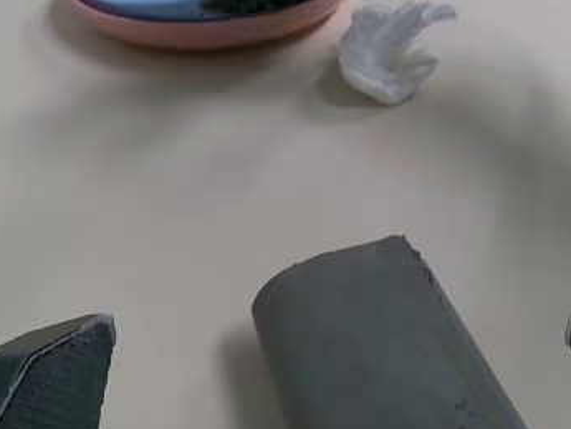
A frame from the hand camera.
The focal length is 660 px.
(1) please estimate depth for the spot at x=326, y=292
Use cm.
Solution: 19.8 cm
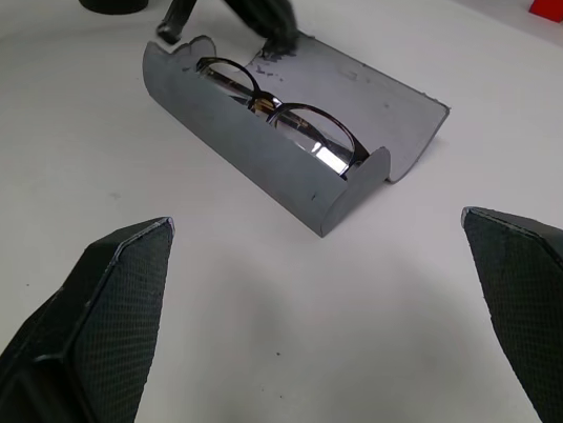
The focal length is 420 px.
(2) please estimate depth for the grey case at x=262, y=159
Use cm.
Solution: 22.7 cm
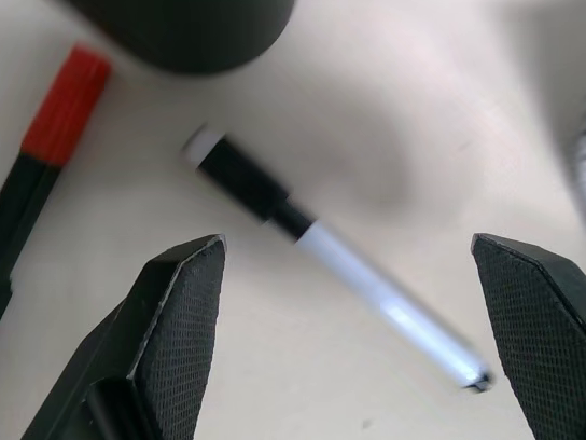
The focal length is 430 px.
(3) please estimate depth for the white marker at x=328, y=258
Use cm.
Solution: 12.8 cm
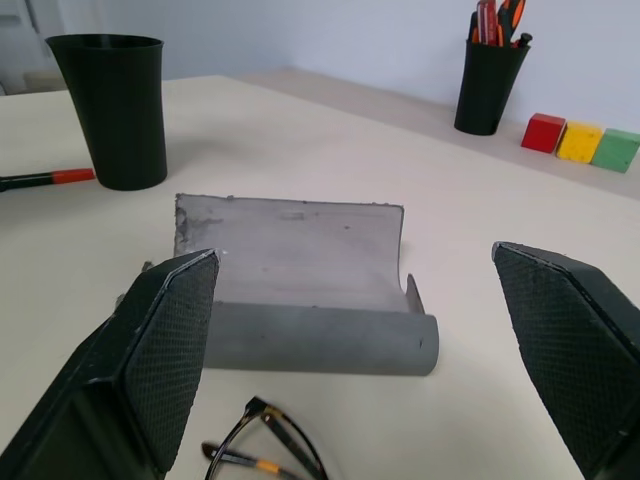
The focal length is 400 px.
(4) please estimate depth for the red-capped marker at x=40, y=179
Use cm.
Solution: 34.6 cm
